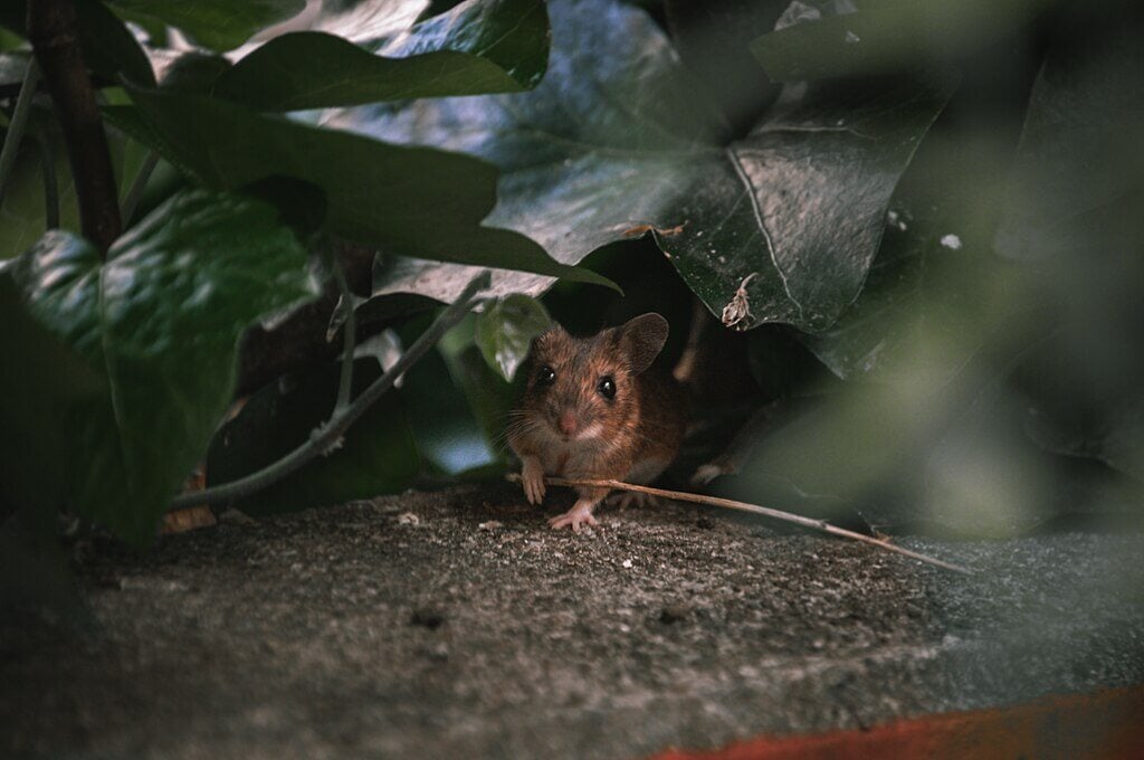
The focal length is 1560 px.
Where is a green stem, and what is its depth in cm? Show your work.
Position in the image: (344, 416)
Opposite edges: (171, 507), (488, 283)
Span in pixels = √((488 - 171)² + (507 - 283)²) = 388 px
Actual span ≈ 7.3 cm
Depth = focal length × actual span / span in pixels = 1560 × 7.3 / 388 = 29.4 cm
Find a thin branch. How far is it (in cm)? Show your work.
Position in the image: (755, 511)
Opposite edges: (512, 473), (971, 572)
Span in pixels = √((971 - 512)² + (572 - 473)²) = 470 px
Actual span ≈ 10.1 cm
Depth = focal length × actual span / span in pixels = 1560 × 10.1 / 470 = 33.5 cm
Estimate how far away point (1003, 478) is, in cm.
36.8
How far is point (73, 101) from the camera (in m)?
0.290
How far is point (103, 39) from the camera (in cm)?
29.5
